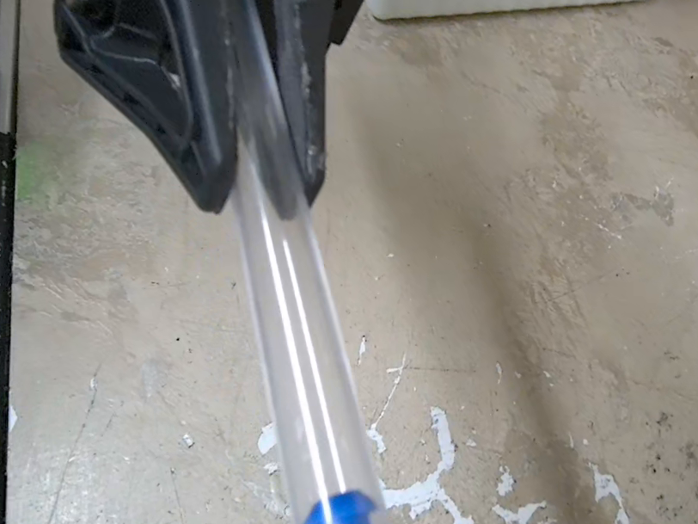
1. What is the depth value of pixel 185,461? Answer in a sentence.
Pixel 185,461 lies at roughly 0.327 m from the camera.
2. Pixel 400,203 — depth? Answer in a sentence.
Relative to the camera, pixel 400,203 sits at a depth of 0.423 m.
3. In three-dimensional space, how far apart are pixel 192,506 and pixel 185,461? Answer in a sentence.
The real-world distance between pixel 192,506 and pixel 185,461 is approximately 0.023 m.
